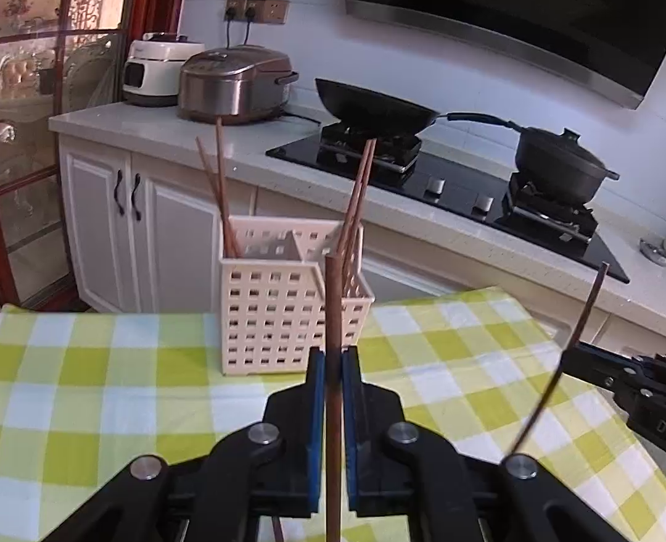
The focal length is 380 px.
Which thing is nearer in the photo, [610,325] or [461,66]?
[610,325]

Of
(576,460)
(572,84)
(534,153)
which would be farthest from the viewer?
(572,84)

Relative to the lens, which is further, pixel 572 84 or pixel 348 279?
pixel 572 84

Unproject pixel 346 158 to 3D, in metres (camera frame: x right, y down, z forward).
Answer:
(0.029, -0.251, 0.823)

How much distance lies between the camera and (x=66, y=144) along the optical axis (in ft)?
2.960

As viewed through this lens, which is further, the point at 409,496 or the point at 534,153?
the point at 534,153

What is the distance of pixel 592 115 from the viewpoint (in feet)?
2.916

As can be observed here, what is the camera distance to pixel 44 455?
241 millimetres

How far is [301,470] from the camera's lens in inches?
2.88

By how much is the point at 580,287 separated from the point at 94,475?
73.0 centimetres

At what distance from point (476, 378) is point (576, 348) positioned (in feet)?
0.901

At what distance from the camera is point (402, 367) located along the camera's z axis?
1.468 ft

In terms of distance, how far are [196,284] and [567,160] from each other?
923 mm

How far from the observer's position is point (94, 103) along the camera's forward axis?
3.850ft

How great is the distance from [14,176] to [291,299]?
1263 mm

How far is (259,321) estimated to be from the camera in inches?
13.71

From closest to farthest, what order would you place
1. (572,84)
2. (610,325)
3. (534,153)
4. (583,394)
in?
(583,394) < (610,325) < (534,153) < (572,84)

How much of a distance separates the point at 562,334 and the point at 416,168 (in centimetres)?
50.3

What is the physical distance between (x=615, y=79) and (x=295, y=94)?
1018 mm

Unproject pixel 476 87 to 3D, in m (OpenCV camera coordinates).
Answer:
(0.433, -0.549, 0.993)

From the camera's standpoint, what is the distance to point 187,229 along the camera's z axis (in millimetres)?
860

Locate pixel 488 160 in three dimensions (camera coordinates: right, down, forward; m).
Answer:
(0.480, -0.342, 1.076)

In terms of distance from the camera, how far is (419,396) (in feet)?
1.346
